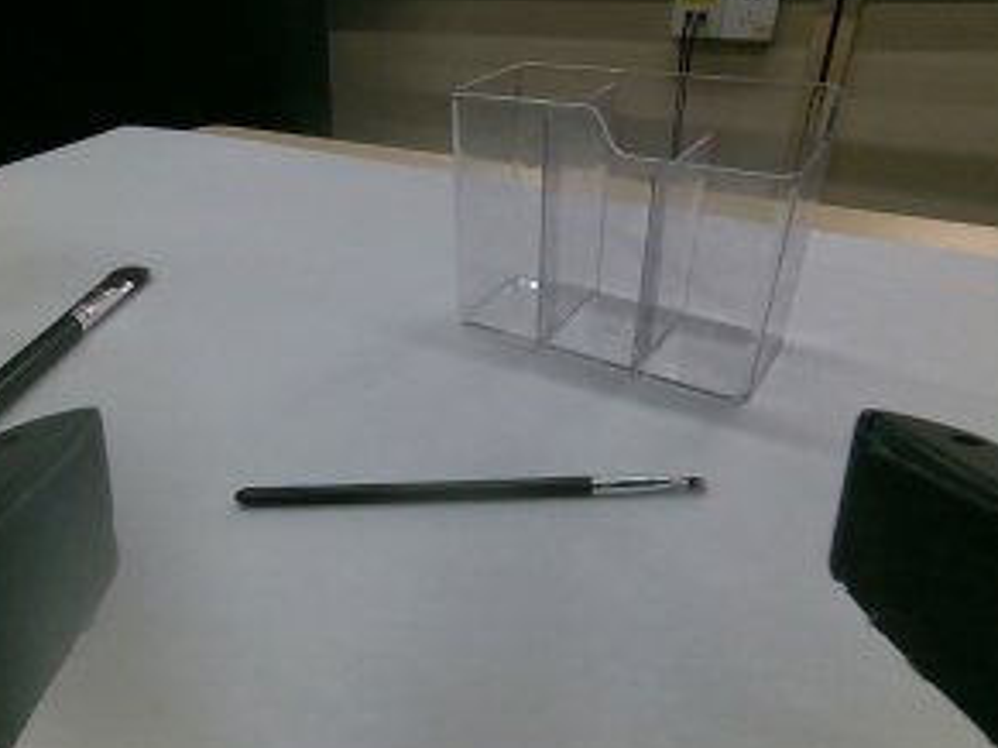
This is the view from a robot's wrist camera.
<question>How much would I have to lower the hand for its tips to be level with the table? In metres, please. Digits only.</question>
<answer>0.09</answer>
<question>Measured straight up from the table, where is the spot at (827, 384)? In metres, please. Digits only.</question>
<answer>0.00</answer>
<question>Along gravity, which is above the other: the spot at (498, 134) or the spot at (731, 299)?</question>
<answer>spot at (498, 134)</answer>
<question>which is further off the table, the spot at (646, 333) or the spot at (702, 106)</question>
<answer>spot at (702, 106)</answer>
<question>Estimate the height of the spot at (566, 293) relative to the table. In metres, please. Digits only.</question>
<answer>0.03</answer>
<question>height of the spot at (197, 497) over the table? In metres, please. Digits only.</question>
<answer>0.00</answer>
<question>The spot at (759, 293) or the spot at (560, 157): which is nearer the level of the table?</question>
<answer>spot at (759, 293)</answer>
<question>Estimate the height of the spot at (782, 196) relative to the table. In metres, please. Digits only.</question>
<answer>0.08</answer>
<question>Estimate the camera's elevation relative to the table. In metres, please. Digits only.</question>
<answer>0.16</answer>
